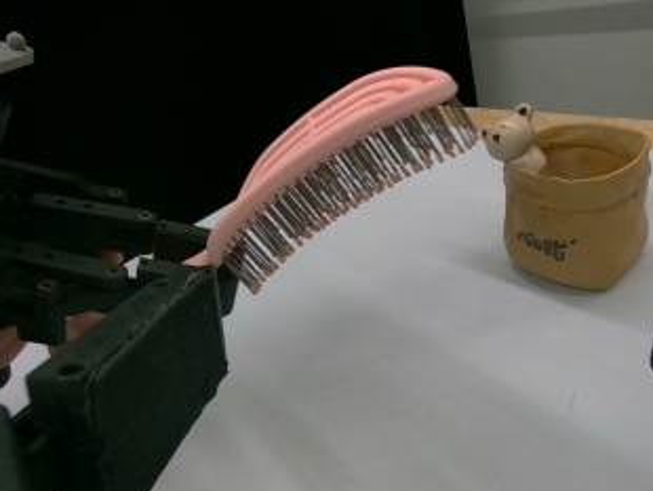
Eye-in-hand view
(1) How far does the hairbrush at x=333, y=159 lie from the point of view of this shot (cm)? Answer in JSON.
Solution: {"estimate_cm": 18.0}
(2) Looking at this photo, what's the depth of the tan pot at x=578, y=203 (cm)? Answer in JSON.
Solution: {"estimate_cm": 23.6}
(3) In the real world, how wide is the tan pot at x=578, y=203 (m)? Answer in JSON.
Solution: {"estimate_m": 0.074}
